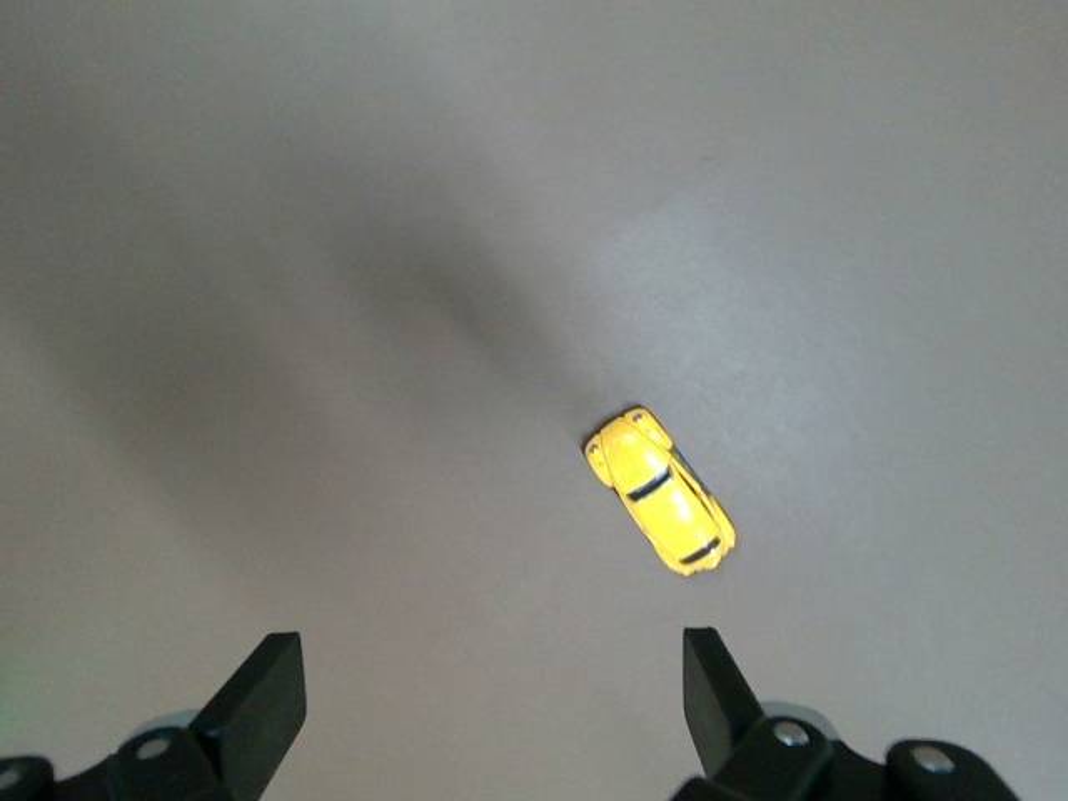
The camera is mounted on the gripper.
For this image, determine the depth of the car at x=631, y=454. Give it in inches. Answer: Approx. 13.9in
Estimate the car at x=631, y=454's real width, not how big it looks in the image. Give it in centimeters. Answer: Approx. 4.2cm
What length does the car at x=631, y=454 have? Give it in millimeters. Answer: Approx. 104mm
